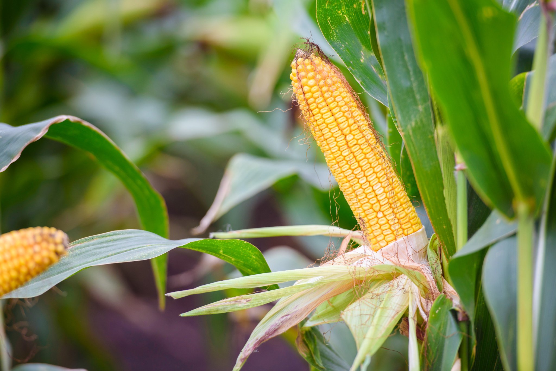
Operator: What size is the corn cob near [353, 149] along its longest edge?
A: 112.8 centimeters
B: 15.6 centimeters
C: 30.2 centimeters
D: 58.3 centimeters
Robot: B
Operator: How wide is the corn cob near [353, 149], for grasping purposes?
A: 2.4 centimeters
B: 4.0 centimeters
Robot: B
